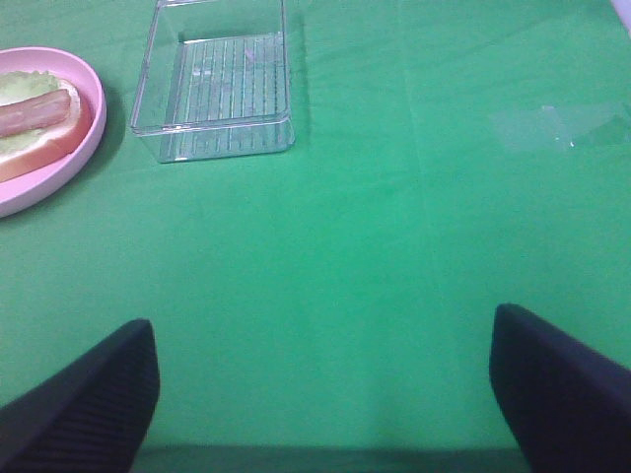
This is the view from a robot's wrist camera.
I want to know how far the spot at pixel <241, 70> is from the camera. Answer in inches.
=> about 19.9 in
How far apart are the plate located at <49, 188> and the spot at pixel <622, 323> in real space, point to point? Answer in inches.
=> about 17.4 in
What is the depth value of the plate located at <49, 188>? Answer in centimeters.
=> about 41.4 cm
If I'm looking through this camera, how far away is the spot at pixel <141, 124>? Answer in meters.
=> about 0.426 m
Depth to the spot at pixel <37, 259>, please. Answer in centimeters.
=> about 39.5 cm
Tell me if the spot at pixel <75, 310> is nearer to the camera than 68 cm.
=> yes
